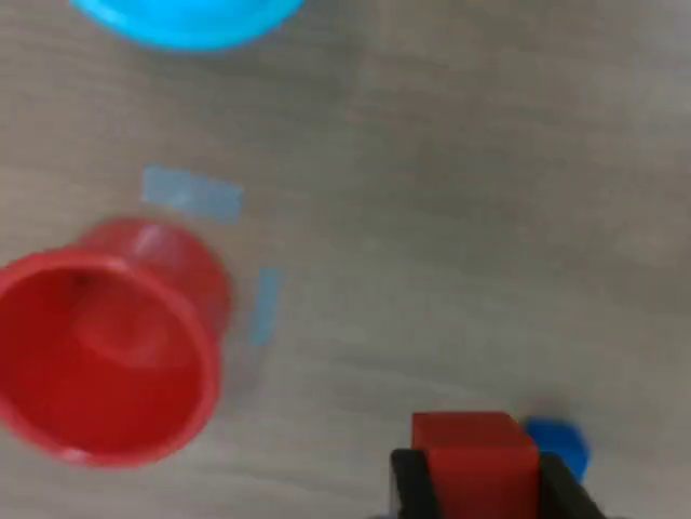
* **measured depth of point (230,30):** 0.205 metres.
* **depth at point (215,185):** 0.298 metres.
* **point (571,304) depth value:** 0.316 metres.
